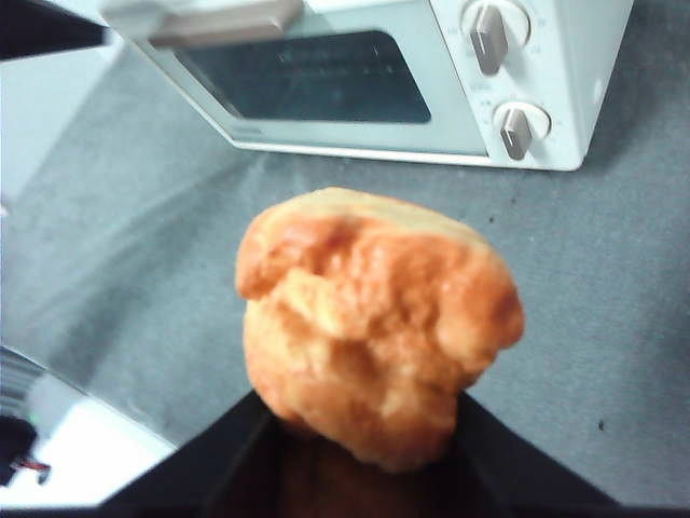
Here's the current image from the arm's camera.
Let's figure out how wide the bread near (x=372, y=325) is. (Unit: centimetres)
4.7 cm.
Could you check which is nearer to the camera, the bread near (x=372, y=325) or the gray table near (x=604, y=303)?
The bread.
